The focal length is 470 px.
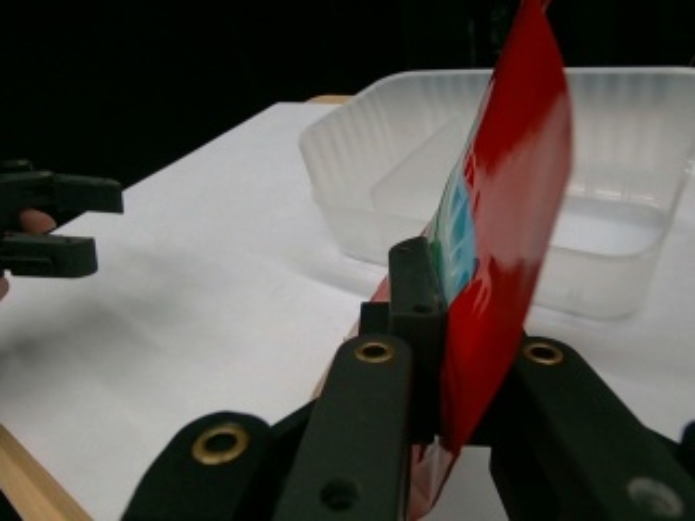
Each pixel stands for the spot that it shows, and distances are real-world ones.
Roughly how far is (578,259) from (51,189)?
0.32 m

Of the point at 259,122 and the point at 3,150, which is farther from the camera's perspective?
the point at 3,150

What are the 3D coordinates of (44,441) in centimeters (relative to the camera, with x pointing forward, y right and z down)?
(29.0, -17.5, 10.6)

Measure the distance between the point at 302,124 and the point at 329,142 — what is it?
288 millimetres

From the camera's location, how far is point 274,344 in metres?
0.30

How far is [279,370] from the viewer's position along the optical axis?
286mm

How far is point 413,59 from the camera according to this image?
149.7 centimetres

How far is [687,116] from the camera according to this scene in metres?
0.27

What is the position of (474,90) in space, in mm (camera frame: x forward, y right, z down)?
(351, 97, -130)

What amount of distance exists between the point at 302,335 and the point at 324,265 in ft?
0.23

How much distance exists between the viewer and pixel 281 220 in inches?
17.00

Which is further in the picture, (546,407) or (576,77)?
(576,77)

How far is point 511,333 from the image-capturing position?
57 millimetres

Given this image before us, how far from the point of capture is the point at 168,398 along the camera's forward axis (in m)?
0.29

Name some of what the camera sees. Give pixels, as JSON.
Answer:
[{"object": "packet", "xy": [507, 218]}]

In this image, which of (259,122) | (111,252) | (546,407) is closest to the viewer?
(546,407)

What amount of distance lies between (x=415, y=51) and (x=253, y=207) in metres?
1.24

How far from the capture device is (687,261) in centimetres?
26.4
